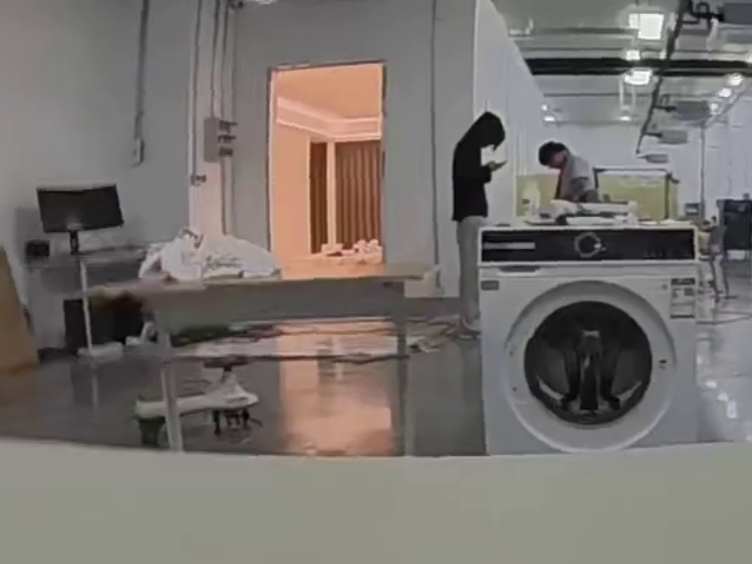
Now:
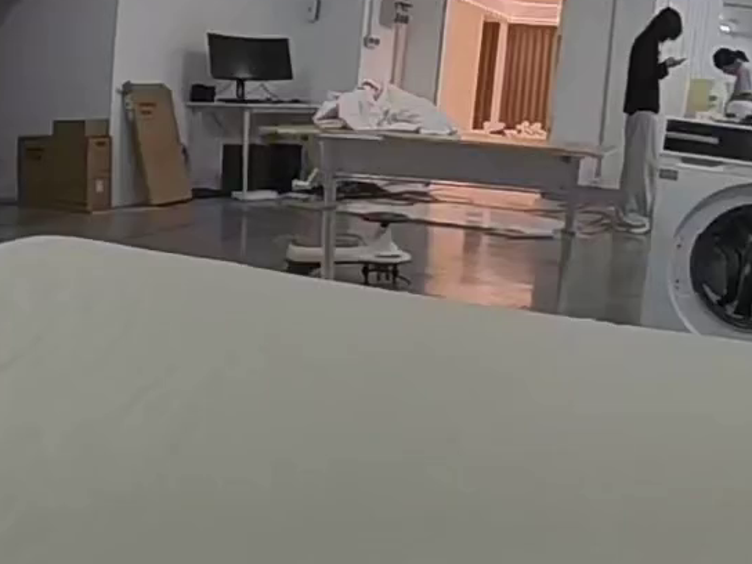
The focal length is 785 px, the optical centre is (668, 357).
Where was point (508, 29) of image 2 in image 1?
[334, 148]
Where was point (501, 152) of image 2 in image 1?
[325, 286]
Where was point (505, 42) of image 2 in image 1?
[333, 161]
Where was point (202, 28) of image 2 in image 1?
[30, 183]
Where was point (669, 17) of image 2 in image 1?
[487, 120]
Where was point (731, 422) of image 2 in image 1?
[542, 544]
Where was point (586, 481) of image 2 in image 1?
out of view
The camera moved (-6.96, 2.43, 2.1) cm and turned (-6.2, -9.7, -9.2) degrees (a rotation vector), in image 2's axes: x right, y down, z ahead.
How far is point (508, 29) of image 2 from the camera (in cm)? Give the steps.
In image 1: (334, 148)
Lens distortion: too large to triangulate
Depth by eye: about 705.2 cm
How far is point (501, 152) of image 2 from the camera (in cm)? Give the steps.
In image 1: (325, 286)
Lens distortion: too large to triangulate
Depth by eye: about 200.3 cm
